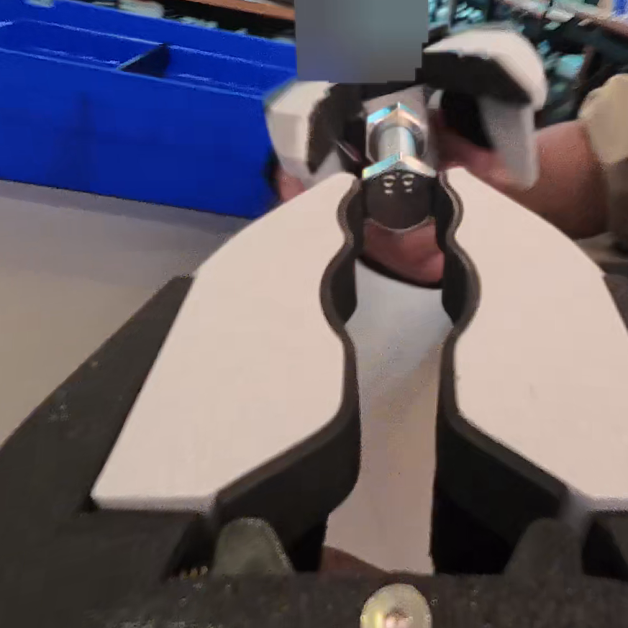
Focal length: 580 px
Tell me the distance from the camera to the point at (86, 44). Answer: It's roughly 57.6cm from the lens.
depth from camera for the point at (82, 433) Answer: Depth: 7.8cm.
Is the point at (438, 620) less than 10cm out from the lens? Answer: yes
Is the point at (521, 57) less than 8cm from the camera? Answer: no
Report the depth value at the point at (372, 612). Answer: 5.6cm from the camera.
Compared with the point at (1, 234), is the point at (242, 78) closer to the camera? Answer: no
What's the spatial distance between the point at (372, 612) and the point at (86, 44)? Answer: That's roughly 64.1cm.
